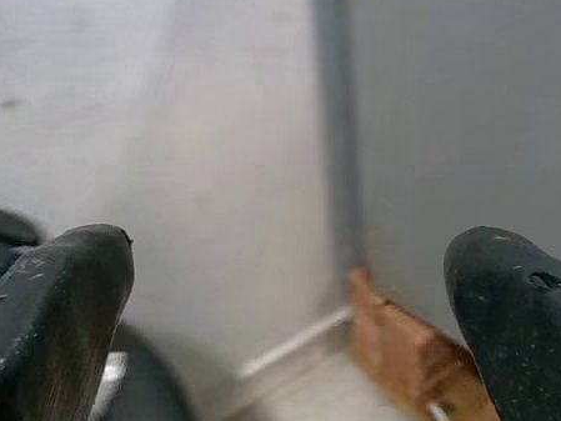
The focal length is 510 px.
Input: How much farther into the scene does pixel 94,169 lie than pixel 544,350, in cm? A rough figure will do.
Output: 52 centimeters.
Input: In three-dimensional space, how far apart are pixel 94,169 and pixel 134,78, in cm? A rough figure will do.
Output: 11 centimeters.
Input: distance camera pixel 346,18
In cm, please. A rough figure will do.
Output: 62 centimeters.
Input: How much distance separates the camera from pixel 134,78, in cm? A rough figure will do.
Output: 57 centimeters.
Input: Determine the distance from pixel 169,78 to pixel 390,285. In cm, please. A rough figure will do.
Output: 45 centimeters.
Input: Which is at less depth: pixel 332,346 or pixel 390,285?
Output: Pixel 390,285.
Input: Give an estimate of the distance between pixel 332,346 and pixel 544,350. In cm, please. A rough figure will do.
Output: 94 centimeters.
